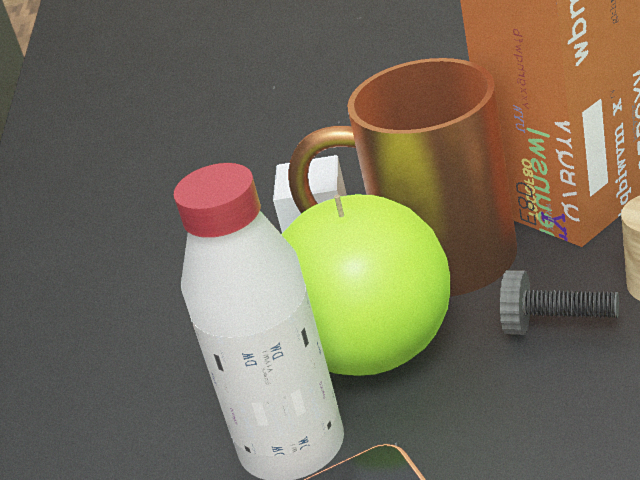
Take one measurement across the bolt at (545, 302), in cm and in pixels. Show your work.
Actual size: about 5.0 cm
Edges: (500, 302), (618, 302)
Apparent size = 618 - 500 = 118 px
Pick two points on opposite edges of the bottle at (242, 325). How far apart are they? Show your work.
Actual size: about 4.6 cm
Edges: (198, 340), (309, 303)
Apparent size = sqrt((309 - 198)^2 + (340 - 303)^2) = 117 px
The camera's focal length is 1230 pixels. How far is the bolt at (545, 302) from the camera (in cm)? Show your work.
Distance from the camera = focal length * actual size / apparent size = 1230 * 5.0 / 118 = 52.1 cm
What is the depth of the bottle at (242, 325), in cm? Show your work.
Distance from the camera = focal length * actual size / apparent size = 1230 * 4.6 / 117 = 48.4 cm
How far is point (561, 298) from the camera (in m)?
0.539
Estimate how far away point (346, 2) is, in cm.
88.5
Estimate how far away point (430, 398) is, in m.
0.532
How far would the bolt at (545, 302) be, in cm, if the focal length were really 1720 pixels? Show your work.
Distance from the camera = focal length * actual size / apparent size = 1720 * 5.0 / 118 = 72.9 cm
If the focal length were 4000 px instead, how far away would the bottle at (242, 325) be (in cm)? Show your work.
Distance from the camera = focal length * actual size / apparent size = 4000 * 4.6 / 117 = 157.3 cm
